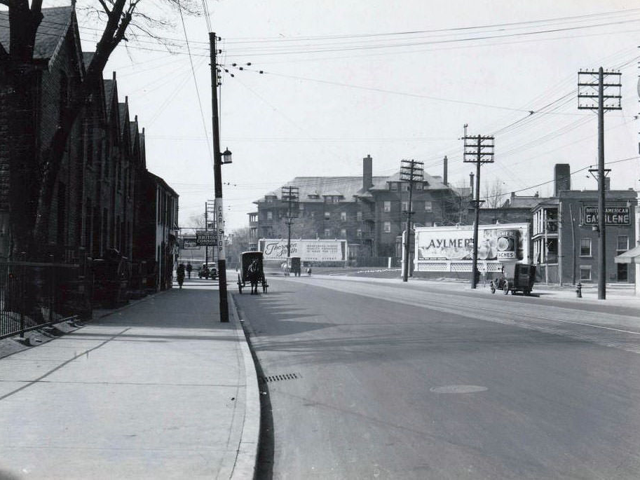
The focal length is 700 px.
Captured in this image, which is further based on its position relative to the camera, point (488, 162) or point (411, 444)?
point (488, 162)

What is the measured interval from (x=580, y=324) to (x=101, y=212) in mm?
19653

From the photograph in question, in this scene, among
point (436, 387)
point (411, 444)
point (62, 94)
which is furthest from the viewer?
point (62, 94)

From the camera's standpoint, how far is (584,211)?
135 feet

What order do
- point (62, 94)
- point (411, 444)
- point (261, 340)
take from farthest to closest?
point (62, 94), point (261, 340), point (411, 444)

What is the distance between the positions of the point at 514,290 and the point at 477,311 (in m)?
19.1

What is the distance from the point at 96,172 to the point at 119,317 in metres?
10.4

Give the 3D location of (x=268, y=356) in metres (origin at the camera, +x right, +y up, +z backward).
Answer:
(-0.94, -2.11, -12.67)

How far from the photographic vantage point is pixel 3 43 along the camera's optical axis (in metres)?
20.0

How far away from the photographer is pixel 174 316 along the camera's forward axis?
20577 mm

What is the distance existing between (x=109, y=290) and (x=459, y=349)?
1420 centimetres

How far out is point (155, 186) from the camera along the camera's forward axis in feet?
133

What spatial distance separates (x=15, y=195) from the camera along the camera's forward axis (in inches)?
653

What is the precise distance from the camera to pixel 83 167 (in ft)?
82.9

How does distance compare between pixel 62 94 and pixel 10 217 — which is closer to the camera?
pixel 10 217

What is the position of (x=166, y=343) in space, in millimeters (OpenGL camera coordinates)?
(-2930, -1981, -13391)

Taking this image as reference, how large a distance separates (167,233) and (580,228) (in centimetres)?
4186

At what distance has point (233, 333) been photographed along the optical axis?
51.5 ft

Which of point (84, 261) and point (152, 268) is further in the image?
point (152, 268)

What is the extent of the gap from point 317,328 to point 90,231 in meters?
13.6

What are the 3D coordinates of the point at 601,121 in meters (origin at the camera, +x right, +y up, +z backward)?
(15.23, 6.40, -37.65)

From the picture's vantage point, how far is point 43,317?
1433cm

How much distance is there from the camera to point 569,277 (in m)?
69.5
